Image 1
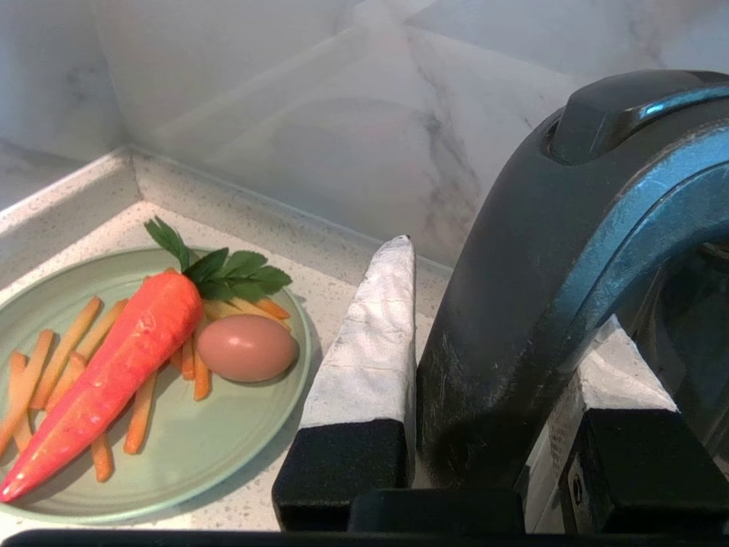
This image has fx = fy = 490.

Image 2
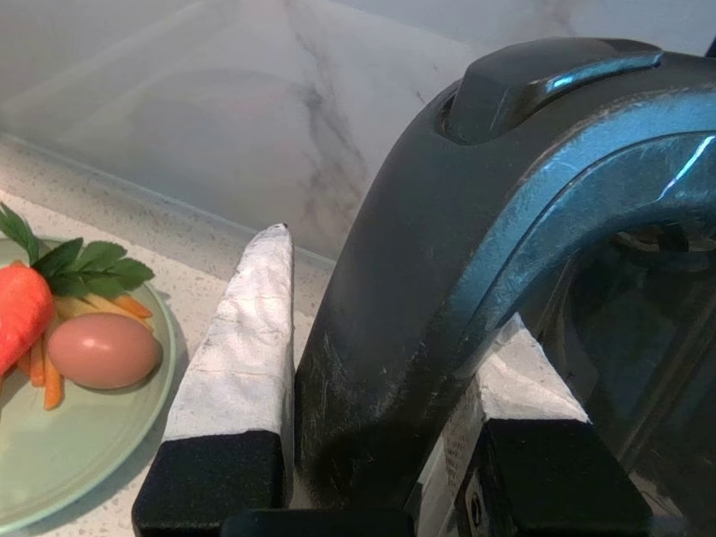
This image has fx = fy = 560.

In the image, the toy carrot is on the left.
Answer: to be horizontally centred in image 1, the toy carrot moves right.
